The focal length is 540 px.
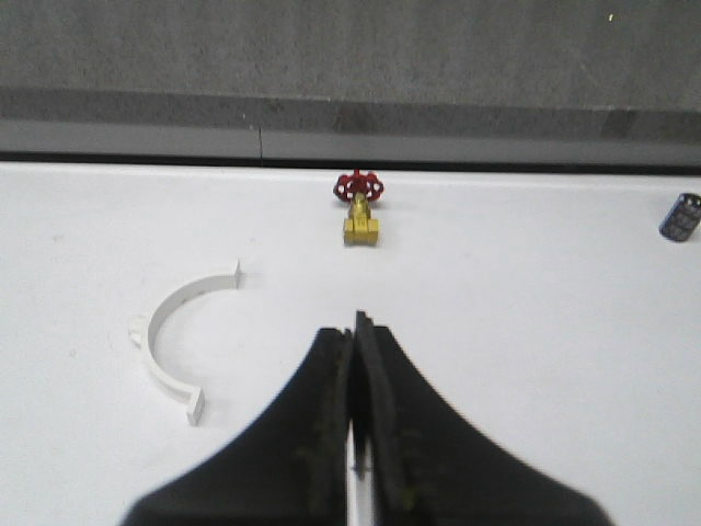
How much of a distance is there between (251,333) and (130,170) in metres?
0.264

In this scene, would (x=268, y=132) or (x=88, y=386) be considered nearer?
(x=88, y=386)

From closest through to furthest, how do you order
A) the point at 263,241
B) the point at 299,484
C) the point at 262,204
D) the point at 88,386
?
the point at 299,484 < the point at 88,386 < the point at 263,241 < the point at 262,204

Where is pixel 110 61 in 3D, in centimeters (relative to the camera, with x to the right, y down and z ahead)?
(-25.6, -18.8, 57.5)

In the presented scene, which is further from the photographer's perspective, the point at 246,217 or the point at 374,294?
the point at 246,217

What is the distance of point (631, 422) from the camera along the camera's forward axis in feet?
1.348

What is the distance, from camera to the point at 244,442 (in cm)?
7.4

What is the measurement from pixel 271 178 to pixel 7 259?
263 mm

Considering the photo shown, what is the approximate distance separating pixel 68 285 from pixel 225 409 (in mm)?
193

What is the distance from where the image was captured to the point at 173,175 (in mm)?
594

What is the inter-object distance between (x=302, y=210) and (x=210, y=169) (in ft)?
0.408

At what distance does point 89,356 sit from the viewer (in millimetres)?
430

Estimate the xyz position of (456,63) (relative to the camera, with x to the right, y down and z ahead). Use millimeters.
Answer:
(118, -197, 606)

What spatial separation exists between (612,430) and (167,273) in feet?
1.287

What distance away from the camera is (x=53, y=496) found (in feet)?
1.165

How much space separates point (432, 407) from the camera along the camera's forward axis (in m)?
0.085

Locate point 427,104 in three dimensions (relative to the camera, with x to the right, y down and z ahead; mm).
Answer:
(79, -139, 560)

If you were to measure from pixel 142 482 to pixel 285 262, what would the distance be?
218mm

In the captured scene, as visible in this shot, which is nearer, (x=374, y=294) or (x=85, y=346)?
(x=85, y=346)

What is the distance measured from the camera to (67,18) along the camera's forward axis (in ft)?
1.876

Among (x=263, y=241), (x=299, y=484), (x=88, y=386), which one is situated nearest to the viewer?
(x=299, y=484)

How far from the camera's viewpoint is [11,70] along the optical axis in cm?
55.1

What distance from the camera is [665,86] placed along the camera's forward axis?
0.589m
